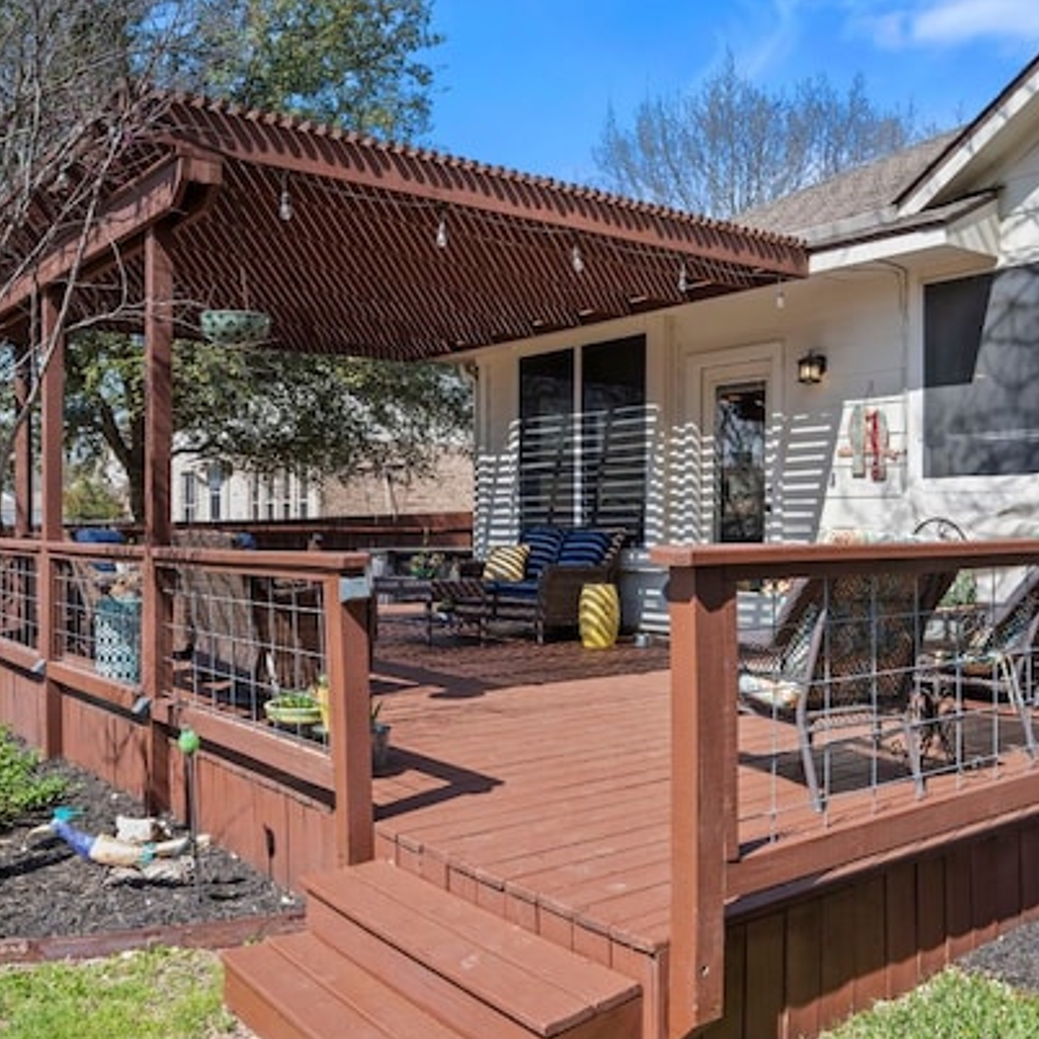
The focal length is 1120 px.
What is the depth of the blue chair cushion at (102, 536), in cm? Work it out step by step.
Edges: (72, 535), (125, 537)
Actual size ≈ 40.2 cm
Size in the image = √((125 - 72)² + (537 - 535)²) = 53 px
Distance from the camera = focal length × actual size / size in the image = 1120 × 40.2 / 53 = 849.5 cm
